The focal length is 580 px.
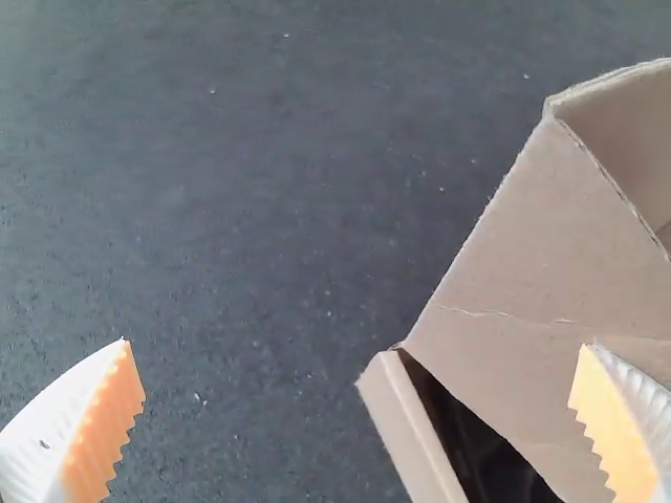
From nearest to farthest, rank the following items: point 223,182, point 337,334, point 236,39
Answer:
1. point 337,334
2. point 223,182
3. point 236,39

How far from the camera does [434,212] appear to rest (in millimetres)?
304

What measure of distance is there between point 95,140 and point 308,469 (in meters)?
0.224

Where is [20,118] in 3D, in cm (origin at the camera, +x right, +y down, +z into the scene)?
(-23.0, -9.6, 31.3)

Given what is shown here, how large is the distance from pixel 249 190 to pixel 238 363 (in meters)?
0.092

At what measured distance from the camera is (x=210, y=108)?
12.57 inches

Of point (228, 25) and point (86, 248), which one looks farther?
point (228, 25)

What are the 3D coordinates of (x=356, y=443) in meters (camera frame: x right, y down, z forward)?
(-0.002, 0.086, 0.262)

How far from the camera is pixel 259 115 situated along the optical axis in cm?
31.9

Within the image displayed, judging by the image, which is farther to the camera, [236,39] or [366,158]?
[236,39]

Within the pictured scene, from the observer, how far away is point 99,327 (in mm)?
271

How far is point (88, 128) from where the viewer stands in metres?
0.312

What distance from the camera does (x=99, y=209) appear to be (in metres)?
0.293

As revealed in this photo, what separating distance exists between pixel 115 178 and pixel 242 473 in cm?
17.6

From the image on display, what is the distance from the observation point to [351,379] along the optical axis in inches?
10.70

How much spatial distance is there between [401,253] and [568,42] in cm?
20.6

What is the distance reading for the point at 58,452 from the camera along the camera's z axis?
0.086 meters
